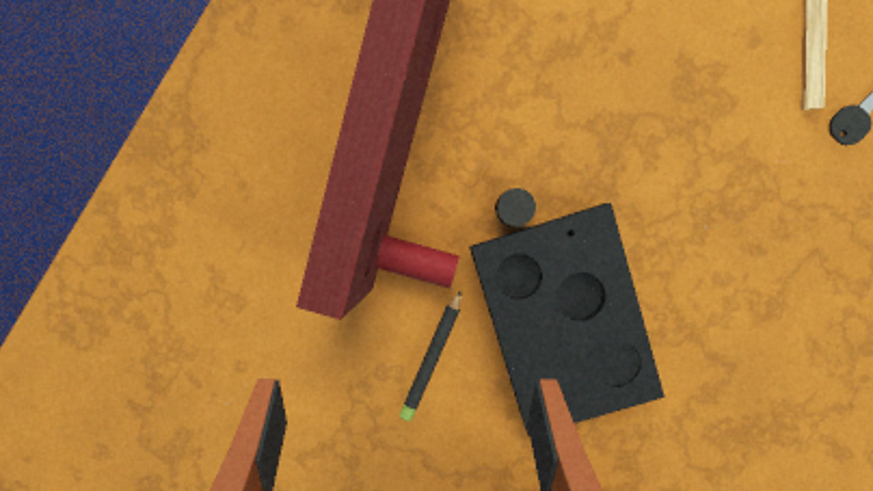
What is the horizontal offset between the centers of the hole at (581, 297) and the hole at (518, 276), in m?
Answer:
~0.041 m
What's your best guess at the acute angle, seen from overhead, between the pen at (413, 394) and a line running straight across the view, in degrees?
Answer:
~67 degrees
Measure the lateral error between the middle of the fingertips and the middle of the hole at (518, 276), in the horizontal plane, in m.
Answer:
~0.060 m
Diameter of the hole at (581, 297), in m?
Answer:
~0.031 m
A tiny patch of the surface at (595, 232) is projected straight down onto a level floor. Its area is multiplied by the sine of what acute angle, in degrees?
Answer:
~90 degrees
